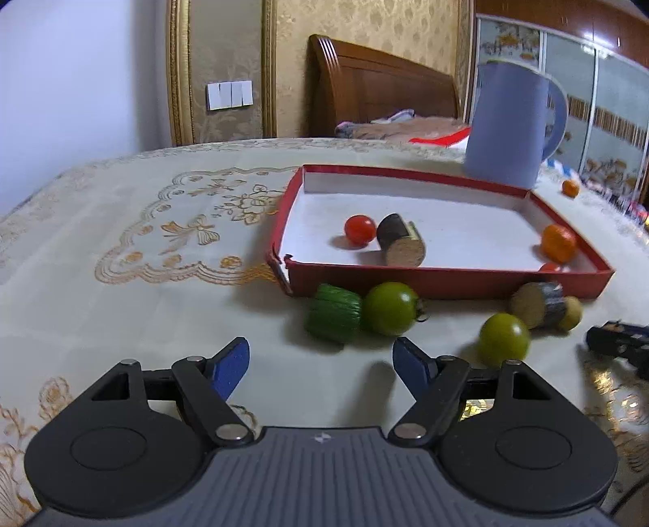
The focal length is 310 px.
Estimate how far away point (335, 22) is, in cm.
105.8
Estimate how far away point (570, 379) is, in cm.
14.4
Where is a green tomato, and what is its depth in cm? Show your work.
Position in the image: (390, 303)
Opposite edges: (362, 307), (417, 310)
Size in pixels = √((417 − 362)² + (310 − 307)²) = 55 px
True size ≈ 3.3 cm
Depth = focal length × true size ÷ size in pixels = 310 × 3.3 ÷ 55 = 18.6 cm
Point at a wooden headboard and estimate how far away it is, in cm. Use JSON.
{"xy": [361, 84], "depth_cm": 122.9}
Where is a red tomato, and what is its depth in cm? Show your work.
Position in the image: (359, 227)
Opposite edges: (360, 215), (360, 245)
Size in pixels = 245 − 215 = 30 px
True size ≈ 2.6 cm
Depth = focal length × true size ÷ size in pixels = 310 × 2.6 ÷ 30 = 26.9 cm
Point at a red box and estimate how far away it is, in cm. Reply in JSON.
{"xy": [478, 229], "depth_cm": 30.2}
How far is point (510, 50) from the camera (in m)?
2.267
